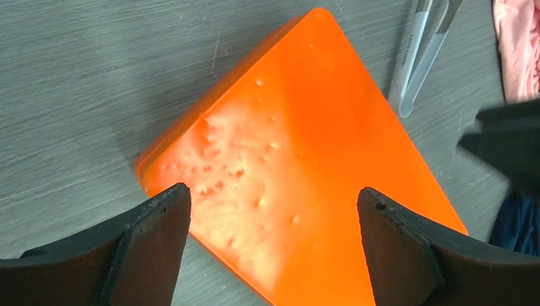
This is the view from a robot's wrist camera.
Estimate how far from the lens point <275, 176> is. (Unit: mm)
approximately 266 mm

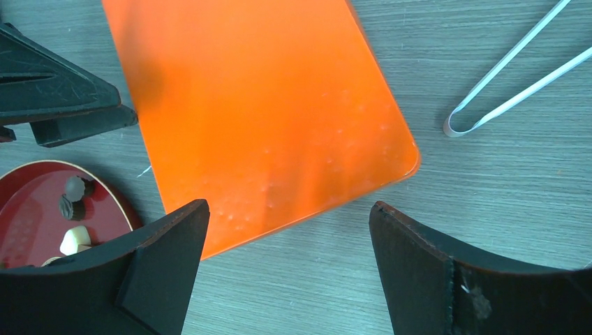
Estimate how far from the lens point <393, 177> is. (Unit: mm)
approximately 200 mm

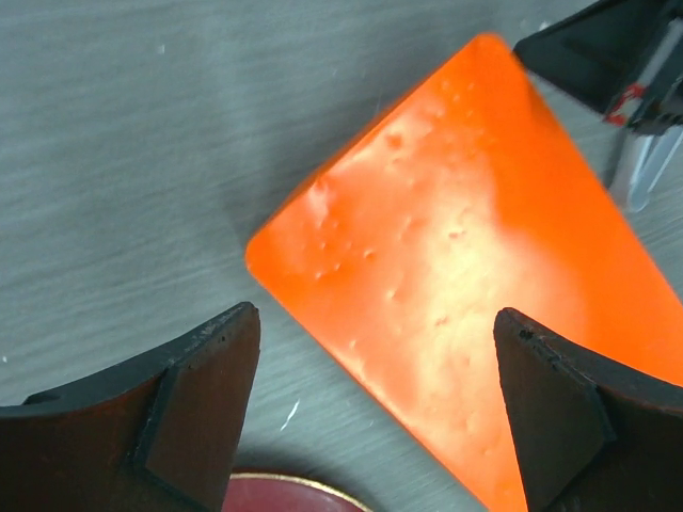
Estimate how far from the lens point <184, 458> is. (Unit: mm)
approximately 97 mm

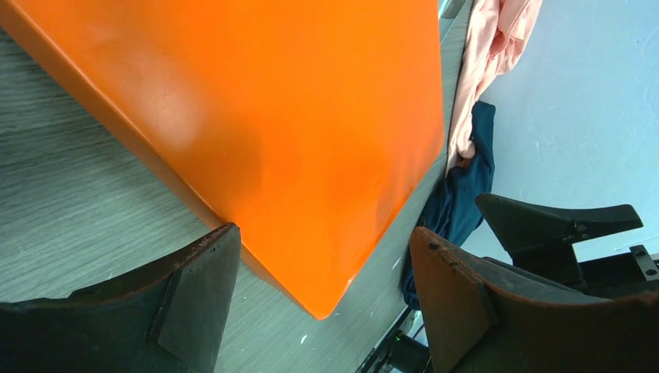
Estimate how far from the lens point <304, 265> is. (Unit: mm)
approximately 202 mm

